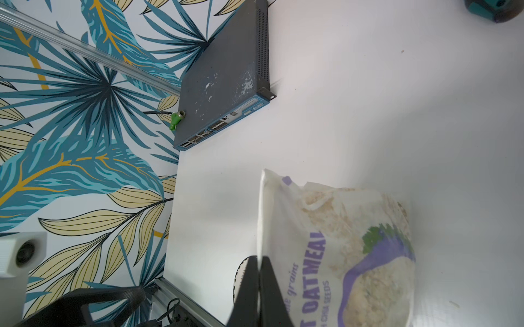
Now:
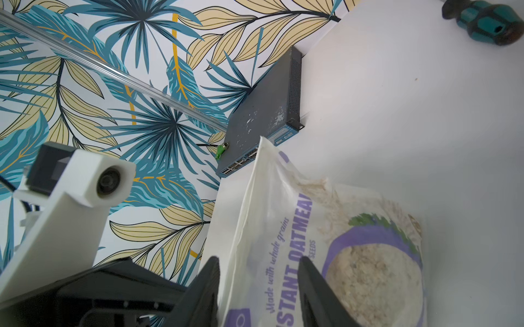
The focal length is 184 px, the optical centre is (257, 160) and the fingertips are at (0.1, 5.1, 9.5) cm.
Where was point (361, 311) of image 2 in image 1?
out of view
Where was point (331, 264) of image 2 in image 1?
[348, 303]
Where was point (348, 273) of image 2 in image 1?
[364, 304]
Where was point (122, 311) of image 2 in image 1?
out of view
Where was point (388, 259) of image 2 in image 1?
[396, 273]
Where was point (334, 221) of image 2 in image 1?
[349, 254]
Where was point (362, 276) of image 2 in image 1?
[375, 303]
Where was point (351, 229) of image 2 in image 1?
[365, 257]
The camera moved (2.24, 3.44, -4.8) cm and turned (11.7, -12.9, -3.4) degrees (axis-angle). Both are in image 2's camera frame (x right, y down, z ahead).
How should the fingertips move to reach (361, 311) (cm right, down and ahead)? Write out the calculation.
Same point in image 1: out of view, so can't triangulate
Estimated depth ≈ 12.7 cm
Right of the camera ≈ 7.2 cm
Down from the camera ≈ 9.7 cm
Offset = (right, down, depth) - fingertips = (7.2, 9.7, 12.7) - (0.1, 5.1, 9.5) = (7.1, 4.6, 3.2) cm
Would the fingertips close on that exact spot? no
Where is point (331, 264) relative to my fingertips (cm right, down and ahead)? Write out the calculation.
Same point in image 1: (348, 303)
Lens distortion: small
Without the rotation = (348, 303) rotated by (-11.7, 12.9, 3.4) degrees = (426, 422)
Parallax in y = 422 - 264 = 158 px
Pixels from centre = 422 - 160 = 262 px
Depth = (focal length * move down - pixels from centre * move ahead) / parallax = (184 * 3.44 - 262 * (-4.8)) / 158 = (632.96 - (-1257.6)) / 158 = 1890.56 / 158 = 12.0 cm
Right of the camera ≈ 4.8 cm
Down from the camera ≈ 6.3 cm
Offset = (right, down, depth) - fingertips = (4.8, 6.3, 12.0) - (0.1, 5.1, 9.5) = (4.7, 1.2, 2.5) cm
Would the fingertips close on that exact spot? no
